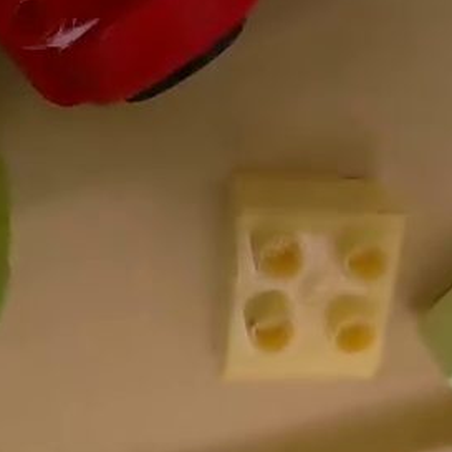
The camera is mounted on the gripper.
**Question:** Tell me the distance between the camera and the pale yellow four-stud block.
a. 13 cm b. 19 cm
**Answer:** a

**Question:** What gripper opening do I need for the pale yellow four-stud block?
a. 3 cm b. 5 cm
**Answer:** a

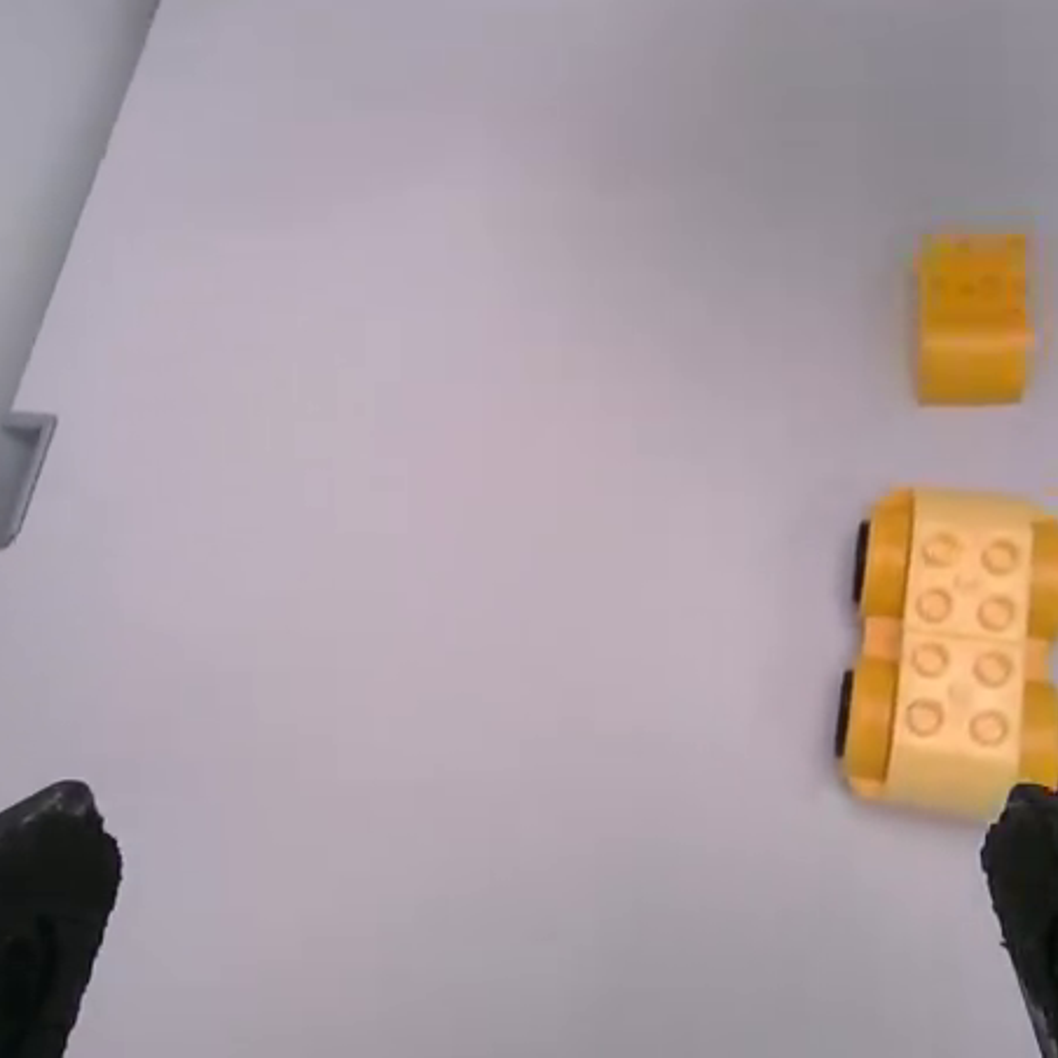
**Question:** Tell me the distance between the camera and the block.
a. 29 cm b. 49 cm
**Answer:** a

